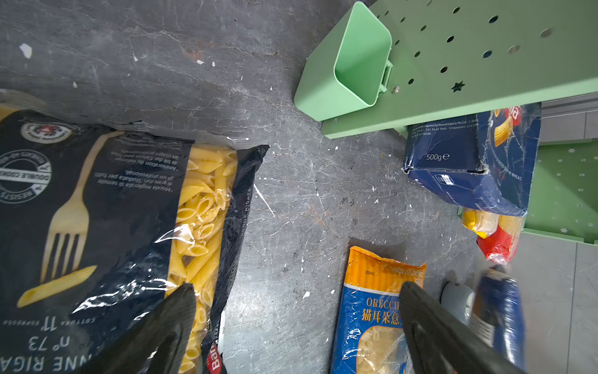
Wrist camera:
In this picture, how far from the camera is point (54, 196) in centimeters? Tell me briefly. The distance between the lens and point (54, 196) is 12.5 centimetres.
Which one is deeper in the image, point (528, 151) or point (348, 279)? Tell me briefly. Of point (348, 279) and point (528, 151), the one with the larger depth is point (348, 279).
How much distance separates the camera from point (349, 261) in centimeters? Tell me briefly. Looking through the camera, point (349, 261) is about 34.7 centimetres away.
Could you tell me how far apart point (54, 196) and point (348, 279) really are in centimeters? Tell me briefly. The Euclidean distance from point (54, 196) to point (348, 279) measures 34.6 centimetres.
